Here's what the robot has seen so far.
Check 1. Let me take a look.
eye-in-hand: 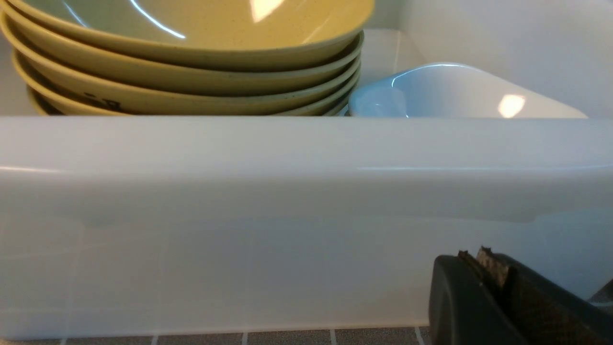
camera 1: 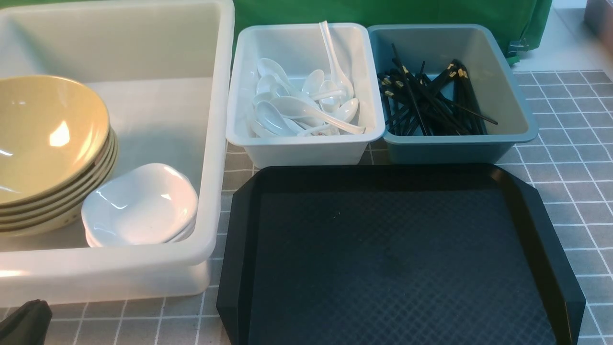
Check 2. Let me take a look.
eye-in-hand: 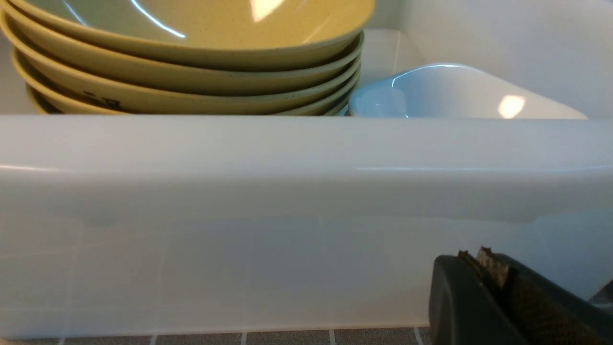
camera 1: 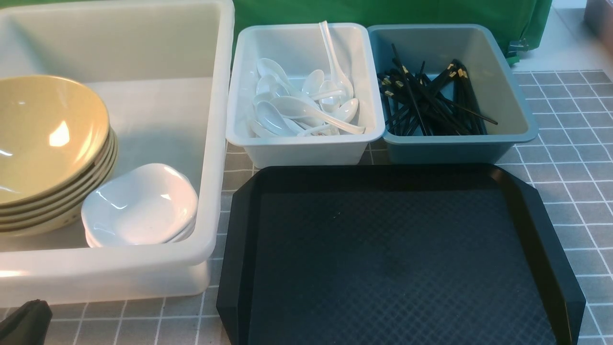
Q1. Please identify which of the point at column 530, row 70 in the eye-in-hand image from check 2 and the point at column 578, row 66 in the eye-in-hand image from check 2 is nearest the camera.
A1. The point at column 578, row 66 in the eye-in-hand image from check 2.

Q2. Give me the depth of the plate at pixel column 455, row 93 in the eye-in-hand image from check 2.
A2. Approx. 293 millimeters.

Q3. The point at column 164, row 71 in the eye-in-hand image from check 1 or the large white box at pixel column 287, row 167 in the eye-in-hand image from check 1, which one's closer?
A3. The large white box at pixel column 287, row 167 in the eye-in-hand image from check 1.

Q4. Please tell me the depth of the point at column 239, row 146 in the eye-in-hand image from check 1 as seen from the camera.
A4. Approx. 129 millimeters.

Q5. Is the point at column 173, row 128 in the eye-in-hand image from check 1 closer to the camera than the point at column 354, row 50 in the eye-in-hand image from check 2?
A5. Yep.

